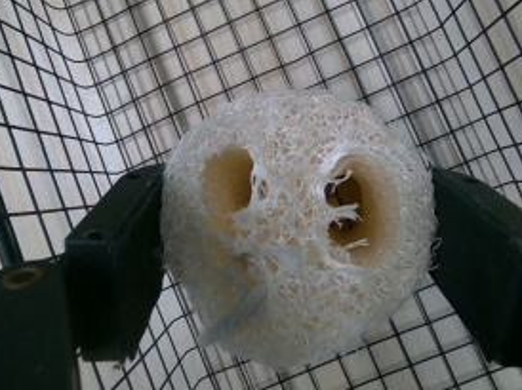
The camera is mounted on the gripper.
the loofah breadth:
5.7 cm
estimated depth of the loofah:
8.0 cm
